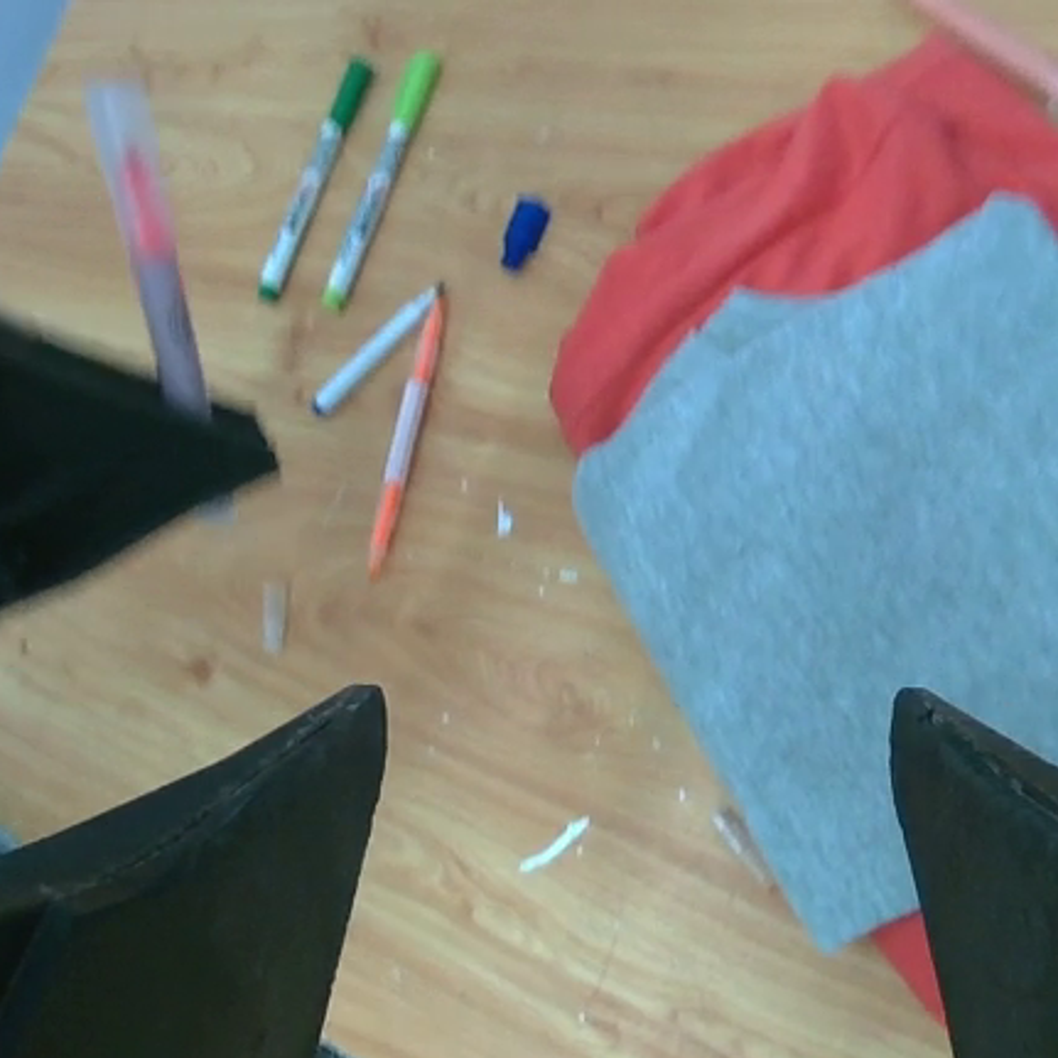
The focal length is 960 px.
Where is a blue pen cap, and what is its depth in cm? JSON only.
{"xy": [529, 222], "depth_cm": 43.0}
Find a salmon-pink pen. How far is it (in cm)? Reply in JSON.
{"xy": [430, 344], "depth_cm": 44.1}
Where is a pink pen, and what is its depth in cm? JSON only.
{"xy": [1002, 47], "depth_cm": 37.0}
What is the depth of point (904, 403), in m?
0.31
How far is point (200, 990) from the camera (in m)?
0.09
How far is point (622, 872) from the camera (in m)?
0.35
